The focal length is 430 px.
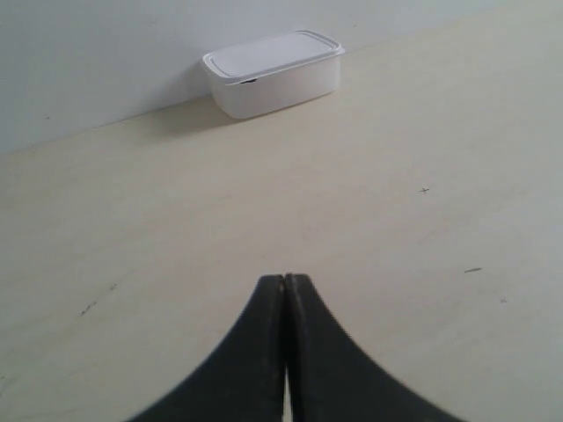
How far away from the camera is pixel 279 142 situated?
532 mm

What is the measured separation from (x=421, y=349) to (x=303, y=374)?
0.808ft

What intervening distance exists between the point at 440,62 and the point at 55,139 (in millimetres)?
576

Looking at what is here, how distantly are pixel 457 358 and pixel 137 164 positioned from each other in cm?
40.7

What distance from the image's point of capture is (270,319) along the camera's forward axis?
0.090m

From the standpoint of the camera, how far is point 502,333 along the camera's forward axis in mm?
291

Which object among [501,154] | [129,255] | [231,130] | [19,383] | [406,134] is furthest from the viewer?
[231,130]

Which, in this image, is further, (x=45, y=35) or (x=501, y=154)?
(x=45, y=35)

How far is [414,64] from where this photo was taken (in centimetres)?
67.3

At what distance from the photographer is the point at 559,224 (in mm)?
364

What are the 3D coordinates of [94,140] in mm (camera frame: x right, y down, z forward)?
(-256, -71, 604)

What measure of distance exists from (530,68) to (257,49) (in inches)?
15.11

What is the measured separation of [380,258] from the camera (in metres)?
0.358

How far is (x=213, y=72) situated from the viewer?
582 mm

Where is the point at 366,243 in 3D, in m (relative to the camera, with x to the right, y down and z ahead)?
(0.075, 0.045, 0.374)

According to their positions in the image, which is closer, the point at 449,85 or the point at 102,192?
the point at 102,192

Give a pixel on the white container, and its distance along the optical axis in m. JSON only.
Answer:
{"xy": [274, 73], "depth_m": 0.564}

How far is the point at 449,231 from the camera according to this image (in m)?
0.372
